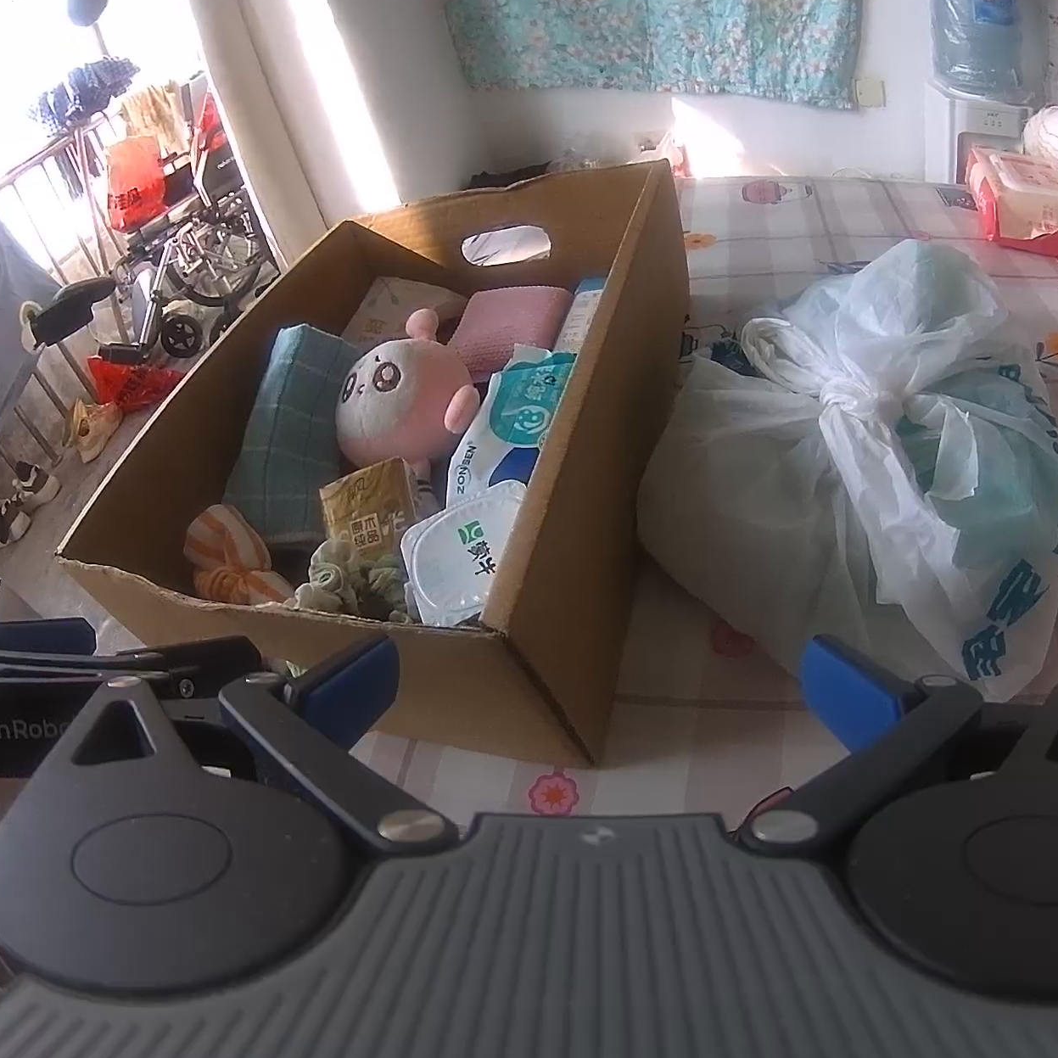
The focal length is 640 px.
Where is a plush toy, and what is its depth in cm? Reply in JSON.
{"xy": [407, 401], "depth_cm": 35.6}
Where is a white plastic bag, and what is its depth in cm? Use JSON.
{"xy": [892, 478], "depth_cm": 21.6}
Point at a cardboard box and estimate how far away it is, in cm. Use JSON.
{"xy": [525, 688], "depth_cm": 19.4}
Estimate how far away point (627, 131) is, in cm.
180.5
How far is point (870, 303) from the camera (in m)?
0.26
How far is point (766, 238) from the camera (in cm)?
54.3
